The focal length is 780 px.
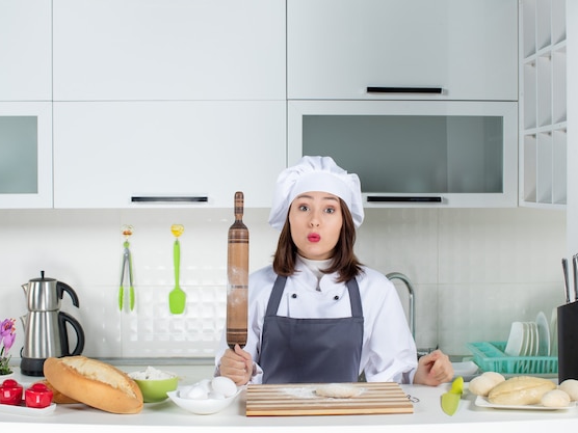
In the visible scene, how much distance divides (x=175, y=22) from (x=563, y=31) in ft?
3.80

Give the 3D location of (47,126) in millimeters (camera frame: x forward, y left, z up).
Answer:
(2438, 755, 282)

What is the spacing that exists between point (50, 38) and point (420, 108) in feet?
3.87

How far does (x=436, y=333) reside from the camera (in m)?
2.84

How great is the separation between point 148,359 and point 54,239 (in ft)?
1.80

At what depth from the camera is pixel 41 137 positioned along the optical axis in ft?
8.00

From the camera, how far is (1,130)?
248 cm

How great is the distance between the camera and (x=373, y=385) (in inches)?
55.9

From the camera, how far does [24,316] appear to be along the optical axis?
2644 mm

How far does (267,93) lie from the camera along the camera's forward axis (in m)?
2.44

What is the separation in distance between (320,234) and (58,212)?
1.23m

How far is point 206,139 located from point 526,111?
1.02m

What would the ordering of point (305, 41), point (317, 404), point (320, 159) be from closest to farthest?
point (317, 404)
point (320, 159)
point (305, 41)

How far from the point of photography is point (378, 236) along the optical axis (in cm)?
283

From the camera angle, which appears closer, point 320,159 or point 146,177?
point 320,159

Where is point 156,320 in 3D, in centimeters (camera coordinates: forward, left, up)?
(279, 48, -37)

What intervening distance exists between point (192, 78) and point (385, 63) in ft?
1.99

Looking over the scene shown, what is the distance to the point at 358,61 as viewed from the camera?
96.4 inches

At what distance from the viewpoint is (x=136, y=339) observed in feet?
9.18

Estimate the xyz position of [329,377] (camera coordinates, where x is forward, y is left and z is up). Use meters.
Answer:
(1.95, -0.10, -0.40)

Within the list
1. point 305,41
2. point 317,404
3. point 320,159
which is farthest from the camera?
point 305,41

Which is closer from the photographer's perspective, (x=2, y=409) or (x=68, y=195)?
(x=2, y=409)

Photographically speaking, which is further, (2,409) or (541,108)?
(541,108)
